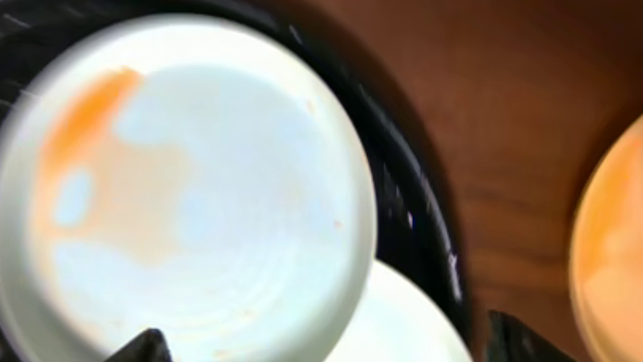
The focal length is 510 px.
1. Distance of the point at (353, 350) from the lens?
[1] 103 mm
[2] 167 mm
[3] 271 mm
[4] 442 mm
3
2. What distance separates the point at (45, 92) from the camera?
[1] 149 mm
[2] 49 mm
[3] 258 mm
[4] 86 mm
3
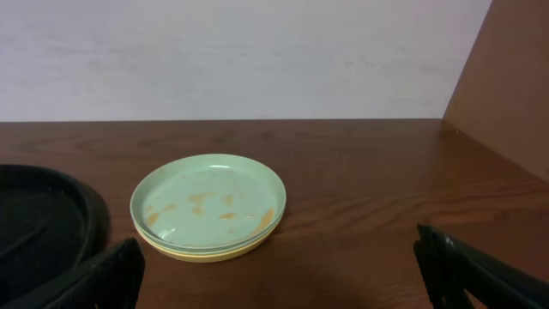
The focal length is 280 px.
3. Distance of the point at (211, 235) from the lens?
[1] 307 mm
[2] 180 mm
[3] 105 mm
1
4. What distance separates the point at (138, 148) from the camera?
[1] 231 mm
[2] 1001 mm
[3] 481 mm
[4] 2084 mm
3
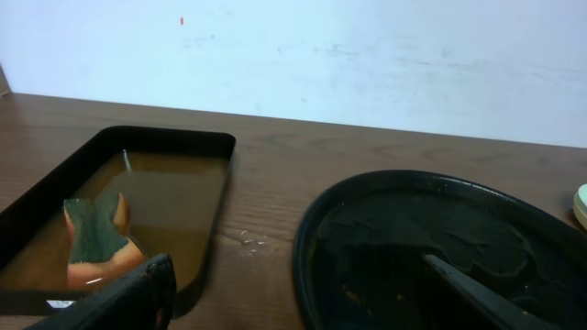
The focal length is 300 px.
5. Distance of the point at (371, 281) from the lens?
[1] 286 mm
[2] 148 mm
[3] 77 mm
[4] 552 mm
1
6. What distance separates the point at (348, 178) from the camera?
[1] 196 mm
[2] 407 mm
2
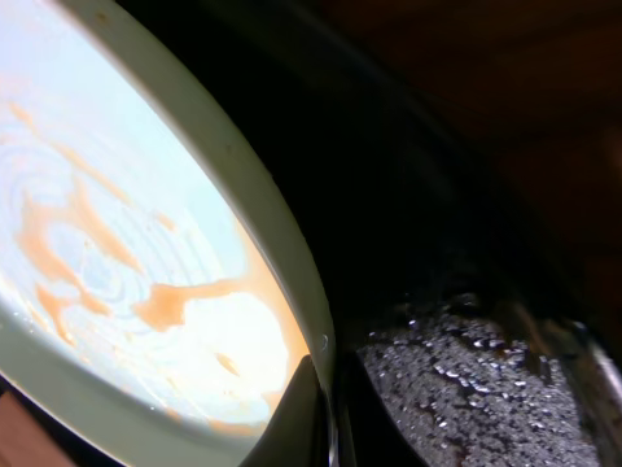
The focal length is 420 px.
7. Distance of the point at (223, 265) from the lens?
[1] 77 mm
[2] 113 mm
2
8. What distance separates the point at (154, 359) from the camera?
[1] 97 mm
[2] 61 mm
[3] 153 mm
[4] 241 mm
3
